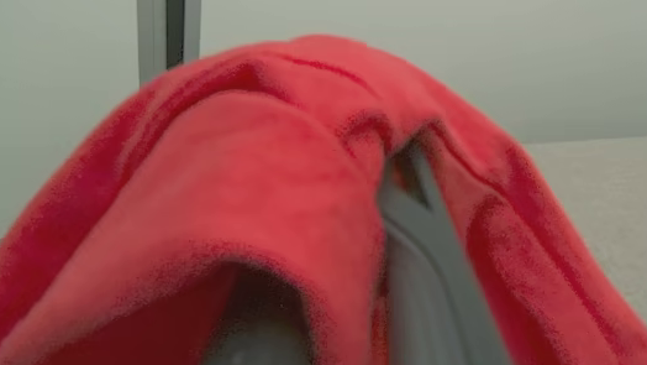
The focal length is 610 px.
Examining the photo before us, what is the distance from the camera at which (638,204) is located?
528 mm

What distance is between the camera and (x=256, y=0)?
0.726 m

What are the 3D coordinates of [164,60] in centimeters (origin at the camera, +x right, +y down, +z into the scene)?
(-19.4, -14.9, 73.4)

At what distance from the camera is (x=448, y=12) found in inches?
31.92

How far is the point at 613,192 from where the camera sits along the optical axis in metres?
0.542

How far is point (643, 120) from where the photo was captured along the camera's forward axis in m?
1.070

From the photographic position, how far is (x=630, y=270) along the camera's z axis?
453mm

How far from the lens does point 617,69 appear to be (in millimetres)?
973

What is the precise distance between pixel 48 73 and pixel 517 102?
676 millimetres

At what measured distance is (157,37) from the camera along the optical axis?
0.726 meters

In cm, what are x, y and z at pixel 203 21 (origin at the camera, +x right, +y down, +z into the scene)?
(-14.8, -19.5, 72.6)

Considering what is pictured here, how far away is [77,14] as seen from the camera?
0.680m

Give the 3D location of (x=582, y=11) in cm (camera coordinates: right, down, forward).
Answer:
(39.5, -25.8, 87.6)
